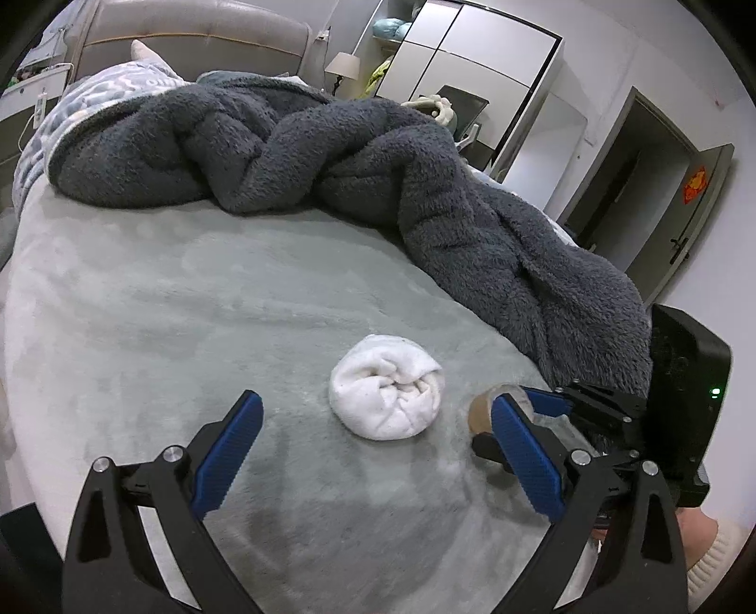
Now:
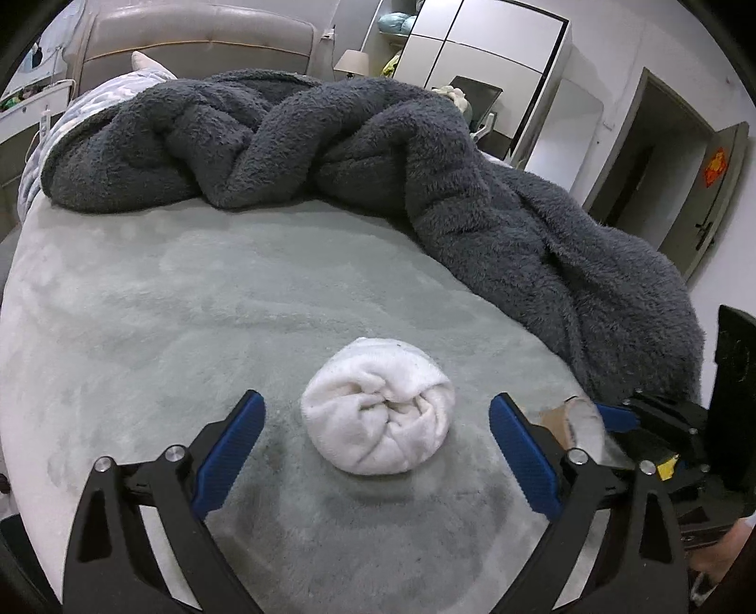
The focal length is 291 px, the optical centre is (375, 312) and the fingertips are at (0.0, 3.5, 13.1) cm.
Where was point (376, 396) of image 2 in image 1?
[388, 378]
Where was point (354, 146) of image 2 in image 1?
[357, 165]
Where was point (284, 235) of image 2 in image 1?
[295, 242]
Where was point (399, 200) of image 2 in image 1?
[393, 215]
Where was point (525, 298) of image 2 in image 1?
[499, 306]
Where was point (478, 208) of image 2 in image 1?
[462, 227]
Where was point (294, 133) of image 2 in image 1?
[305, 149]
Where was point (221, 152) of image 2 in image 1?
[236, 160]
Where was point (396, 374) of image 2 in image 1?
[404, 362]
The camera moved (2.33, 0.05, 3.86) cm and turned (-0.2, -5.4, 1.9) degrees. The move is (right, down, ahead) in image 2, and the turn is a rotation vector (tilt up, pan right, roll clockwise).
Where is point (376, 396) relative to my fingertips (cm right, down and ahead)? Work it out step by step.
Same point in image 1: (388, 378)
Lens distortion: small
Without the rotation = (388, 378) rotated by (0.2, 5.4, -1.9) degrees = (418, 377)
Disparity in x = 418 - 376 = 42 px
Pixels from centre = 418 - 375 = 43 px
Depth = (focal length * move right - pixels from centre * move ahead) / disparity = (291 * 2.33 - 43 * 3.86) / 42 = (678.03 - 165.98) / 42 = 512.05 / 42 = 12.2 cm
Right of the camera = (x - centre x) * depth / focal length = (376 - 375) * 12.2 / 291 = 0.0 cm
Down from the camera = (y - centre y) * depth / focal length = (396 - 312) * 12.2 / 291 = 3.5 cm
Offset = (right, down, depth) - fingertips = (0.0, 3.5, 12.2) - (0.0, 3.5, 13.1) = (0.0, 0.0, -0.9) cm
Between the fingers? yes
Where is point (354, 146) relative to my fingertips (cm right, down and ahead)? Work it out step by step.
Same point in image 1: (357, 165)
Lens distortion: large, but it has little effect on this depth
Without the rotation = (357, 165) rotated by (0.2, 5.4, -1.9) degrees = (380, 164)
Disparity in x = 380 - 354 = 26 px
Pixels from centre = 380 - 375 = 5 px
Depth = (focal length * move right - pixels from centre * move ahead) / disparity = (291 * 2.33 - 5 * 3.86) / 26 = (678.03 - 19.3) / 26 = 658.73 / 26 = 25.3 cm
Right of the camera: about -2.1 cm
Down from the camera: about -16.4 cm
Offset = (right, down, depth) - fingertips = (-2.1, -16.4, 25.3) - (0.0, 3.5, 13.1) = (-2.1, -19.9, 12.2) cm
Between the fingers? no
